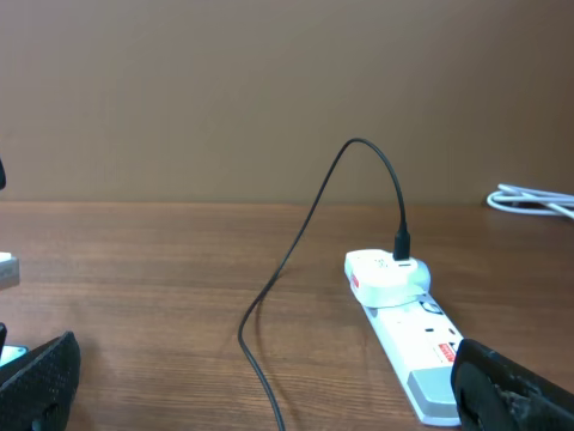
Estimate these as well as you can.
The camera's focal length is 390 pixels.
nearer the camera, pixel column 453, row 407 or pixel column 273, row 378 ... Pixel column 453, row 407
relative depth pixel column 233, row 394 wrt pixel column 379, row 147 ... -309 millimetres
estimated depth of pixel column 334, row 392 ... 311 millimetres
